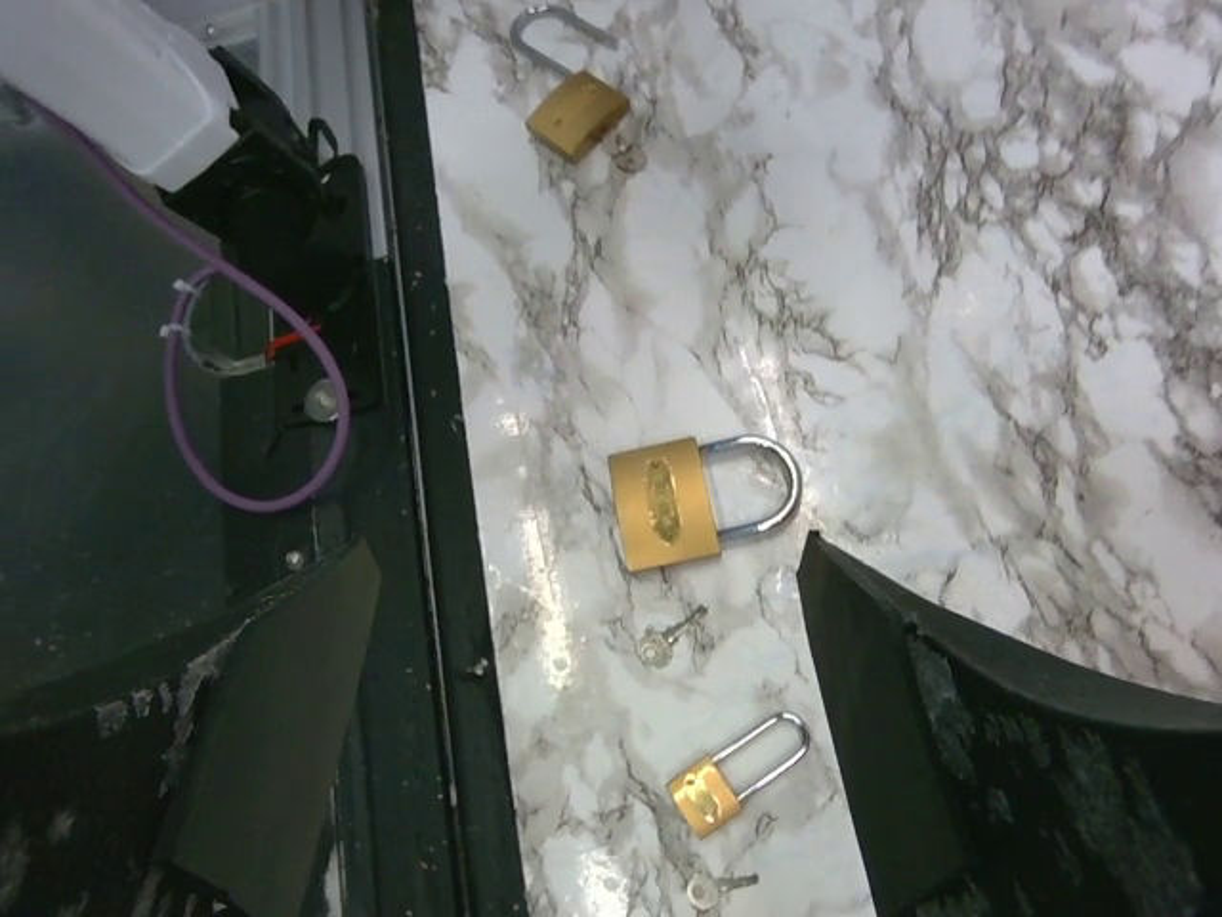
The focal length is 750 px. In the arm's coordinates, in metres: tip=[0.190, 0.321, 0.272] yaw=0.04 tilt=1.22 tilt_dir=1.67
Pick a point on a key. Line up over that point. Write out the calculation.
Key: pixel (655, 648)
Spot straight below the gripper: (687, 663)
Offset right in the picture ~ -0.016 m
Offset up in the picture ~ 0.008 m
Picture right, in the arm's axes = (cos(yaw), sin(yaw)) = (cos(0.04), sin(0.04)) = (0.999, 0.040)
Picture up, in the arm's axes = (-sin(yaw), cos(yaw)) = (-0.040, 0.999)
Move = offset right * picture right + offset up * picture up = -0.016 * (0.999, 0.040) + 0.008 * (-0.040, 0.999) = (-0.016, 0.007) m
Target = tip + move = (0.190, 0.321) + (-0.016, 0.007) = (0.174, 0.328) m
Distance to move = sqrt((-0.016)**2 + 0.007**2) = 0.017 m
Lined up already (within 0.02 m)? 0.017 < 0.02, so yes
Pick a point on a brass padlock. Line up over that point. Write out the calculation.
Brass padlock: pixel (707, 801)
Spot straight below the gripper: (687, 663)
Offset right in the picture ~ 0.007 m
Offset up in the picture ~ -0.065 m
Picture right, in the arm's axes = (cos(yaw), sin(yaw)) = (cos(0.04), sin(0.04)) = (0.999, 0.040)
Picture up, in the arm's axes = (-sin(yaw), cos(yaw)) = (-0.040, 0.999)
Move = offset right * picture right + offset up * picture up = 0.007 * (0.999, 0.040) + (-0.065) * (-0.040, 0.999) = (0.010, -0.065) m
Target = tip + move = (0.190, 0.321) + (0.010, -0.065) = (0.200, 0.256) m
Distance to move = sqrt(0.010**2 + (-0.065)**2) = 0.066 m
Lined up already (within 0.02 m)? 0.066 >= 0.02, so no
